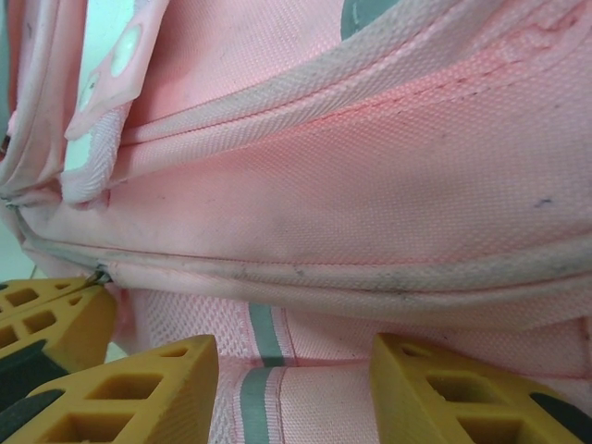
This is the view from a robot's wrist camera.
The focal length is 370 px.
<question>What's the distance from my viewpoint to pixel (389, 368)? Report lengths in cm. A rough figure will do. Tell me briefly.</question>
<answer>Pixel (389, 368) lies at roughly 8 centimetres from the camera.</answer>
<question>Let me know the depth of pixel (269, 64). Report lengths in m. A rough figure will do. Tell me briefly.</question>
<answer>In this image, the depth of pixel (269, 64) is roughly 0.08 metres.</answer>
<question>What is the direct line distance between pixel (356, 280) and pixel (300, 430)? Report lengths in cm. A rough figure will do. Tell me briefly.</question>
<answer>Taking depth into account, pixel (356, 280) and pixel (300, 430) are 5 centimetres apart.</answer>
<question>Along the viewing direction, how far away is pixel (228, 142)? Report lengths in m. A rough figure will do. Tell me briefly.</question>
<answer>The z-distance from the camera to pixel (228, 142) is 0.08 metres.</answer>
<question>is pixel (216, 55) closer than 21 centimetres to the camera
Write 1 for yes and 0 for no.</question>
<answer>1</answer>
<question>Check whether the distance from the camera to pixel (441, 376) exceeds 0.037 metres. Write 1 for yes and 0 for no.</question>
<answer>1</answer>
